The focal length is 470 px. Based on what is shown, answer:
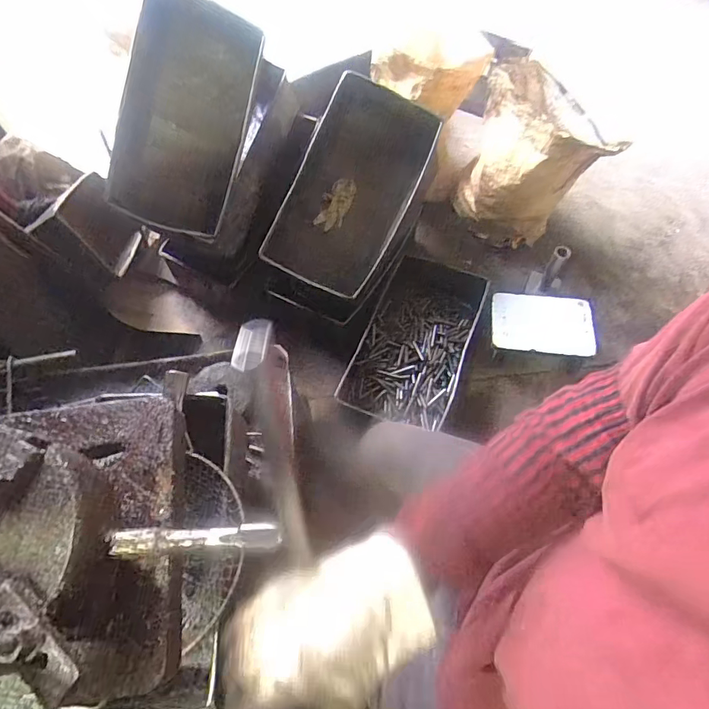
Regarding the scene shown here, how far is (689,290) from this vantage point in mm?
2061

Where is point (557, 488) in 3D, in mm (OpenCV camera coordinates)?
(190, 126, 436)

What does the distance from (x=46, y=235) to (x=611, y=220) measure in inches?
80.91

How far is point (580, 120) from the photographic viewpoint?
1379 mm

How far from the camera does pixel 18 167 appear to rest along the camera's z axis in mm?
1690

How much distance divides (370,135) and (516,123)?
0.451 m

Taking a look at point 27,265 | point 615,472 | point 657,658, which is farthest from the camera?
point 27,265

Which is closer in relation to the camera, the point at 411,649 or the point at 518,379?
the point at 411,649

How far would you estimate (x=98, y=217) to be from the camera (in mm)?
1538

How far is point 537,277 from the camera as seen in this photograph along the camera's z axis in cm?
164.3

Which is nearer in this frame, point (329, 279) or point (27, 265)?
point (27, 265)

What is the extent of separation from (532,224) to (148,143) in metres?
1.362

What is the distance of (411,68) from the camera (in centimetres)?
157.5

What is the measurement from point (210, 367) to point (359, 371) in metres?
0.542

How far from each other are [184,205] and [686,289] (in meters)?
2.133

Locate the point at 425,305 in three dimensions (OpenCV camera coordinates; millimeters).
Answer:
(250, -172, 1636)

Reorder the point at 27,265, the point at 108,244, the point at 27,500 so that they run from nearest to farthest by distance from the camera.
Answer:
1. the point at 27,500
2. the point at 27,265
3. the point at 108,244

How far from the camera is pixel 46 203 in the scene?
5.041ft

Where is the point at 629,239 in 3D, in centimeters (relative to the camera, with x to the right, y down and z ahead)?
(112.2, -46.8, 189.5)

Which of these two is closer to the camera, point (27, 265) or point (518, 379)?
point (27, 265)

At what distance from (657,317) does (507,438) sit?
189.5cm

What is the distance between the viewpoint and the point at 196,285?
1668 mm

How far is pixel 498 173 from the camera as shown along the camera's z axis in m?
1.505
